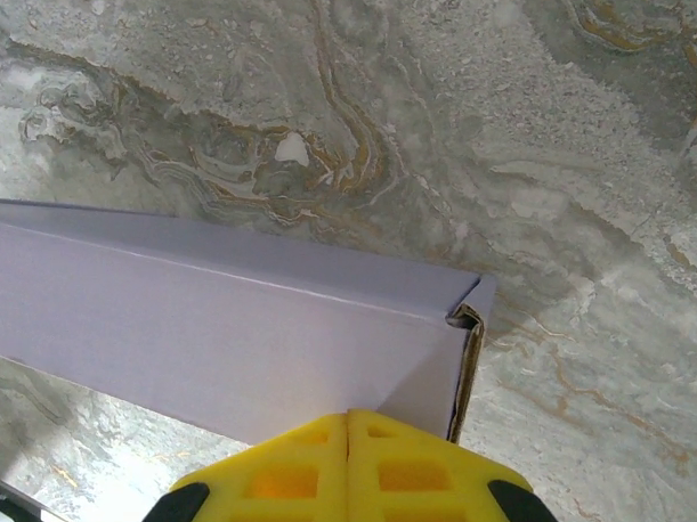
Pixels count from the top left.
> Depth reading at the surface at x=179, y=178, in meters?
0.280
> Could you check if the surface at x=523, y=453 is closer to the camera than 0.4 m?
yes
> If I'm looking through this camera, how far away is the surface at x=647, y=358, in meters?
0.200
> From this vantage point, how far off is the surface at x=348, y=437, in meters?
0.079
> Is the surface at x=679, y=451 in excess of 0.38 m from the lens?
no
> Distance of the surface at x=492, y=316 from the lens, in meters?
0.221
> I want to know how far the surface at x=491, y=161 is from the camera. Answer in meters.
0.220
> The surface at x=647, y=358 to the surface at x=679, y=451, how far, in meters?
0.043
